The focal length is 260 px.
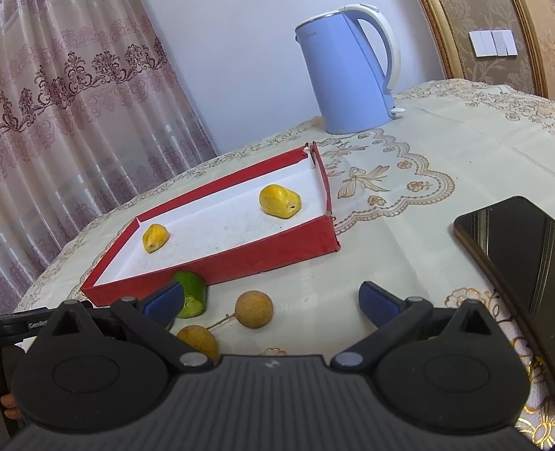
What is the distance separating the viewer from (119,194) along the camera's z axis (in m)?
1.072

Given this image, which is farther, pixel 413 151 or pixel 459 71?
pixel 459 71

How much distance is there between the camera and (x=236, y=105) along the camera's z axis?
4.098 ft

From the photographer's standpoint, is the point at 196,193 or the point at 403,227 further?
the point at 196,193

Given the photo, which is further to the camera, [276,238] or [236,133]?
[236,133]

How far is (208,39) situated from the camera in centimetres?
105.6

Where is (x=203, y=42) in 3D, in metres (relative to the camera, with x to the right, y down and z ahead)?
(-0.368, -0.922, 1.074)

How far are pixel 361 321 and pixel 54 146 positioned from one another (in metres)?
1.203

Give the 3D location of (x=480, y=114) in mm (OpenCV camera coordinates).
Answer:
(342, -182, 318)

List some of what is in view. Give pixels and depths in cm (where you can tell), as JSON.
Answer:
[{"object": "shallow red box", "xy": [279, 249], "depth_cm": 20.8}, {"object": "brown longan", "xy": [253, 309], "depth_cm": 16.7}, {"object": "green cut fruit", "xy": [191, 295], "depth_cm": 19.9}, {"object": "blue kettle", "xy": [350, 71], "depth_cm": 39.8}, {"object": "dark phone", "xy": [521, 263]}]

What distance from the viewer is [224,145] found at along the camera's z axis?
1430 mm

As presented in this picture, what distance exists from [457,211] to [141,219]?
0.452 m

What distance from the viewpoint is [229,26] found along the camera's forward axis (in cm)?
98.9

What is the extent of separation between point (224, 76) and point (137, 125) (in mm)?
500

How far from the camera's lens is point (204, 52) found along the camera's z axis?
3.635ft

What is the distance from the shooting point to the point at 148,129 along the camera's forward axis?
1173mm

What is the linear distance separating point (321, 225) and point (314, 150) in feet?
0.587

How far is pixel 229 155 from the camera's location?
67.9cm
